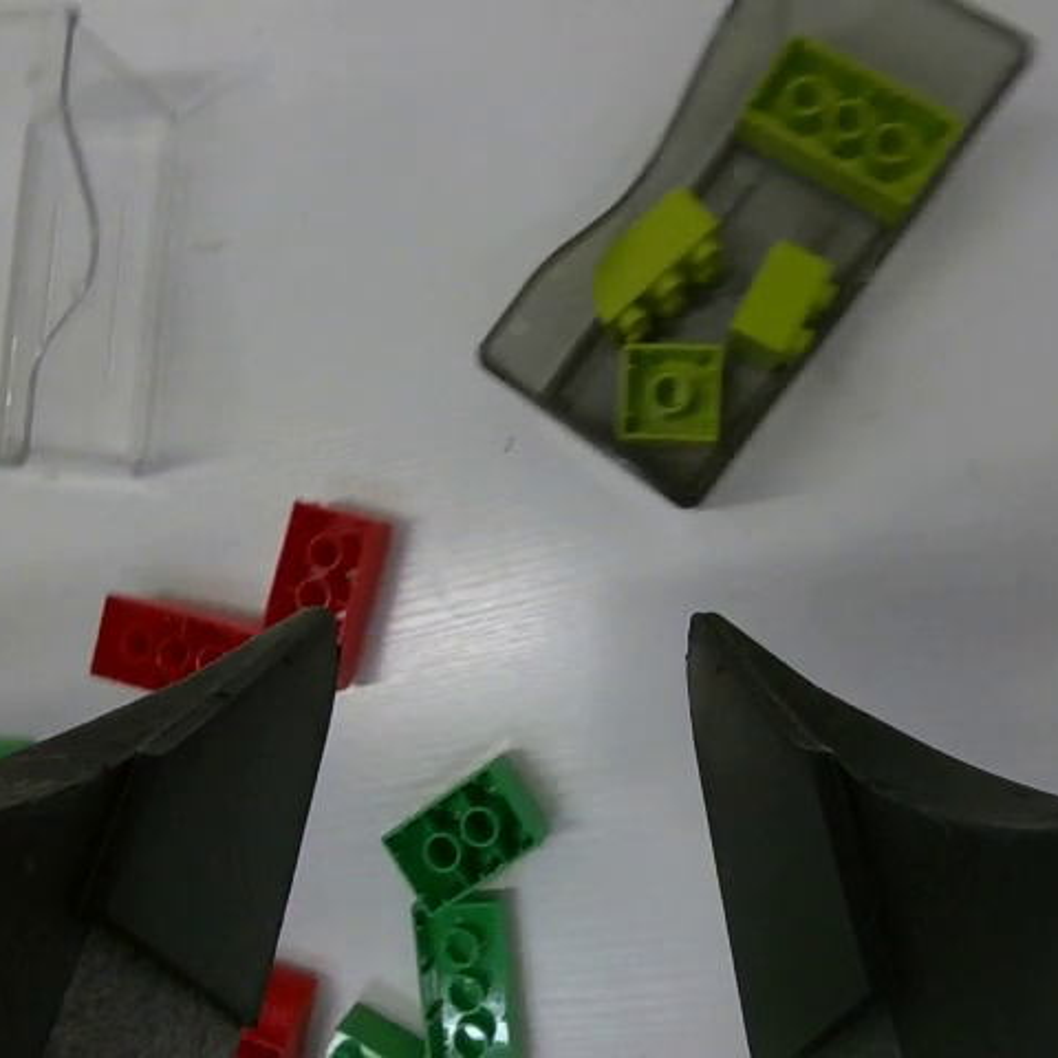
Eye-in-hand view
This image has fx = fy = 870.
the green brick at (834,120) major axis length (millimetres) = 64
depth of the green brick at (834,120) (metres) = 0.28
